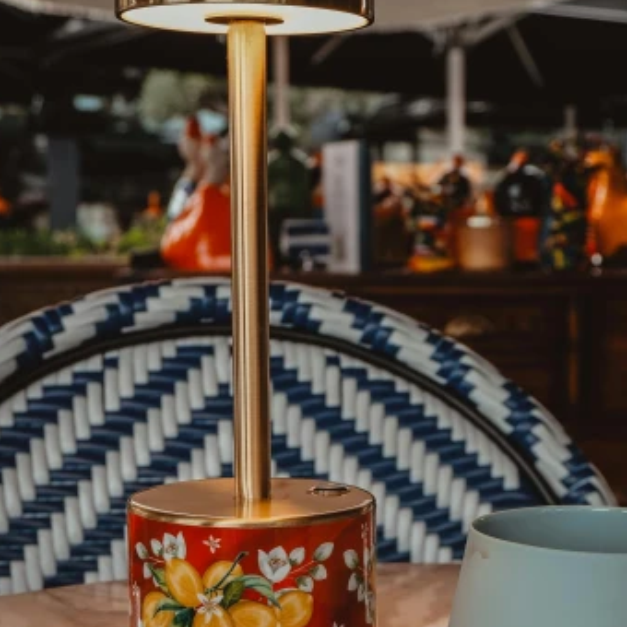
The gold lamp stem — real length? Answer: Roughly 18.6 cm at its longest.
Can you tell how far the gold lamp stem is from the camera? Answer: Looks like 80.4 cm.
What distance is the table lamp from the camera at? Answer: That's 77.0 cm.
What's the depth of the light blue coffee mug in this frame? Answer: Estimated at 71.8 cm.
